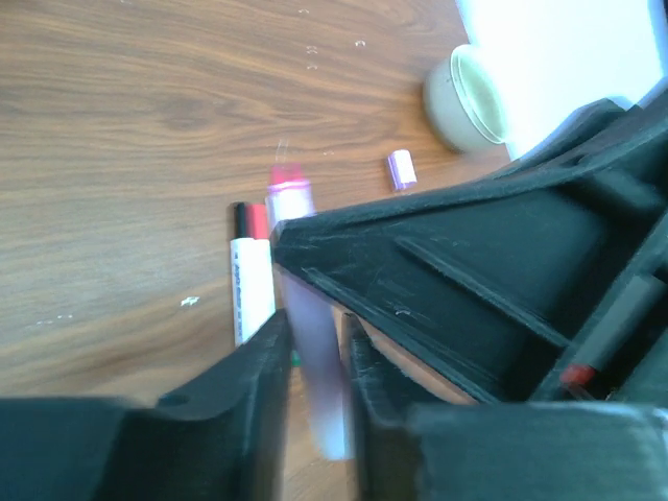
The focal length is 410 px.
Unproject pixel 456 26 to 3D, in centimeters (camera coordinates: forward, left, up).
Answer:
(71.3, -20.5, 40.2)

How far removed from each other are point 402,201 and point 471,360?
0.05 metres

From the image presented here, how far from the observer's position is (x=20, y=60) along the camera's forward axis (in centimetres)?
24.9

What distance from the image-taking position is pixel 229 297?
0.30m

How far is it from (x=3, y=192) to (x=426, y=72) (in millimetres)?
537

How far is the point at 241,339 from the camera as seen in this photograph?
295mm

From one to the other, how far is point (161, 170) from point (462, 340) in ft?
0.84

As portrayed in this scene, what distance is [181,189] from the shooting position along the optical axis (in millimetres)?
297

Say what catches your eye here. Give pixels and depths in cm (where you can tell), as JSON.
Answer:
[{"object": "dark pen", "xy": [239, 217], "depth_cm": 31.7}, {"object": "pink cap", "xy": [285, 175]}, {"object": "lilac cap", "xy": [401, 169], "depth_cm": 45.5}]

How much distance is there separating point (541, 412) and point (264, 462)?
77mm

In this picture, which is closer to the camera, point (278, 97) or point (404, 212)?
point (404, 212)

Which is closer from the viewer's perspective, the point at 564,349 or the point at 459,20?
the point at 564,349

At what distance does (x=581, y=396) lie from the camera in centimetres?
10.2

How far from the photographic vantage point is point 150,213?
278 mm

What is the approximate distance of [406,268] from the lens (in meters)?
0.11

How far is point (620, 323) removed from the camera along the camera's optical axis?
9.8cm

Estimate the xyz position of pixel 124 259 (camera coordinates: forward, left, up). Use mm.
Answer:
(260, 139, -4)

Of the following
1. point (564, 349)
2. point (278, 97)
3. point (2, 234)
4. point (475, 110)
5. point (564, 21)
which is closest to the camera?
point (564, 349)
